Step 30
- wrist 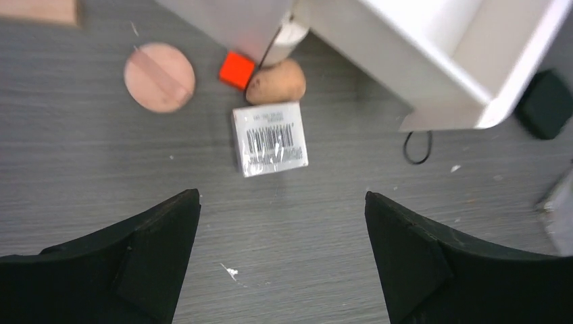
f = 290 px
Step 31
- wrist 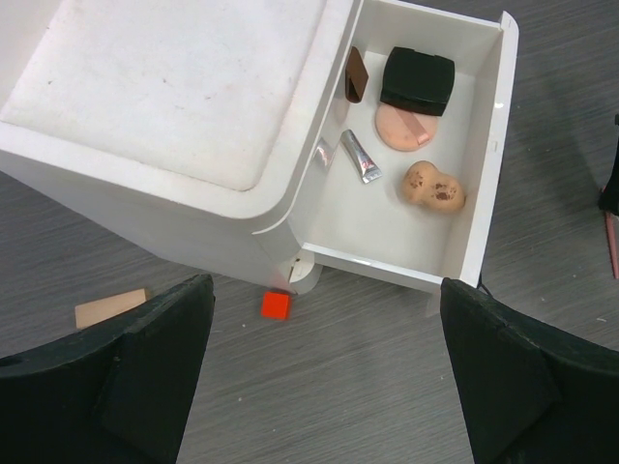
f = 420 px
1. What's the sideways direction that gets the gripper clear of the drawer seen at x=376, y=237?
left
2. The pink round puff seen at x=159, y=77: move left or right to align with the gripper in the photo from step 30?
right
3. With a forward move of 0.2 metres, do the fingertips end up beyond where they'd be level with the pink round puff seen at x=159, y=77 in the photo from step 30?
yes
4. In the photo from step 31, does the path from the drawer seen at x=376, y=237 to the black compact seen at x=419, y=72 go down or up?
up
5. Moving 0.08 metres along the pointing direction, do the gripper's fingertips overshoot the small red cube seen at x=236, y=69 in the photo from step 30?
no
